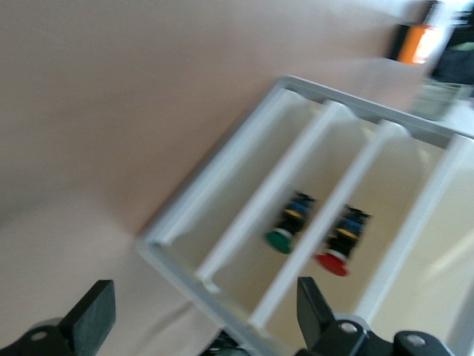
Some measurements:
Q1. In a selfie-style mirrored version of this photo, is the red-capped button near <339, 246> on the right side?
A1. no

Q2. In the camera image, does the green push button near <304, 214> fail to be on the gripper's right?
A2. no

